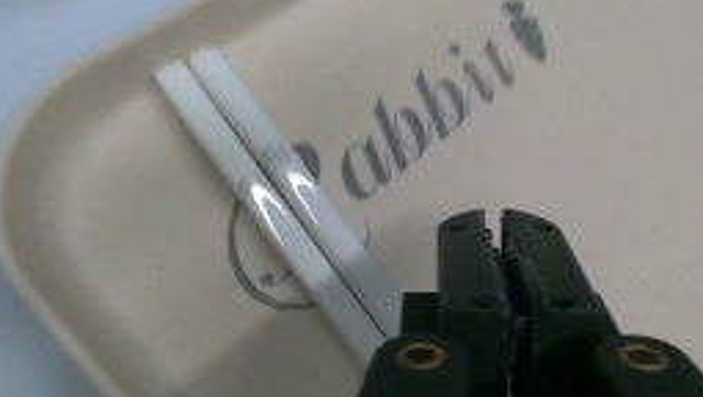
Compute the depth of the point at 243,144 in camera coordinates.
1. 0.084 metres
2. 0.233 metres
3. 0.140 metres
3.
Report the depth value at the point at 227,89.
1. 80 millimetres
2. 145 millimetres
2.
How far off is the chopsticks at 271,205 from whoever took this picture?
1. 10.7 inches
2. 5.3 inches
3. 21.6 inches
2.
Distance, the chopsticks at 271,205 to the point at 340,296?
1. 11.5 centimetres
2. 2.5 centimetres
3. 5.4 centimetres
2.
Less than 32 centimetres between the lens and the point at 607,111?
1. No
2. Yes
2.
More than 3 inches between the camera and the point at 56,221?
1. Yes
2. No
1.
